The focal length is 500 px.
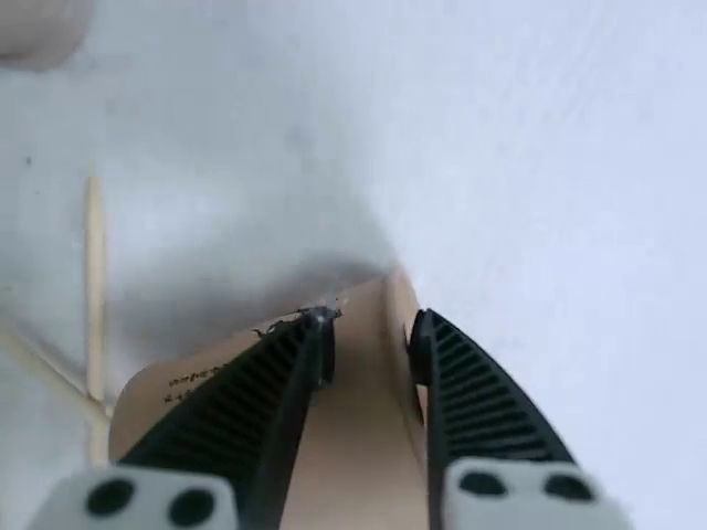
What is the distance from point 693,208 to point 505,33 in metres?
0.090

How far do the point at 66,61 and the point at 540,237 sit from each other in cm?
16.0

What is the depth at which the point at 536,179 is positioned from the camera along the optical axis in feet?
0.551

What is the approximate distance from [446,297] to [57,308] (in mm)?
135

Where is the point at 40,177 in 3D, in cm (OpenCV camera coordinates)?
(-9.7, -2.5, 15.9)

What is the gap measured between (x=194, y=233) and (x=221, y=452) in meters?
0.095

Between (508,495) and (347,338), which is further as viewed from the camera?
(347,338)

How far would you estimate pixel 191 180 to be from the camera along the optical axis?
16.2 cm

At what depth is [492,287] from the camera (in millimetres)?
179

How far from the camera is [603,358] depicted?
0.623 feet

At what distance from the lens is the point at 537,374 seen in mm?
191

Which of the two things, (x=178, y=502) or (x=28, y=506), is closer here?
(x=178, y=502)

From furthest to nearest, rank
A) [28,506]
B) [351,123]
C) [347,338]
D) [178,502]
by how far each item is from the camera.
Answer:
[28,506] > [351,123] > [347,338] > [178,502]

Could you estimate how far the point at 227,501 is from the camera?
72mm

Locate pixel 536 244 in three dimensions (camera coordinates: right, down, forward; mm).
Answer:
(66, -5, 175)

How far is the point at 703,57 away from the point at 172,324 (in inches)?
7.70

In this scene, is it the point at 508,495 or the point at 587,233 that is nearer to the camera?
the point at 508,495

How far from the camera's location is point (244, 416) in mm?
95

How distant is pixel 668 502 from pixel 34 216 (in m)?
0.271

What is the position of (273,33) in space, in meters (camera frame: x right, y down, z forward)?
(-0.022, -0.067, 0.149)

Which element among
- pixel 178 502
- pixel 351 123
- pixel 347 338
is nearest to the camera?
pixel 178 502

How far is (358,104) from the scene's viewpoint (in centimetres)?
15.7

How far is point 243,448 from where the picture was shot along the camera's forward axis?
0.288ft
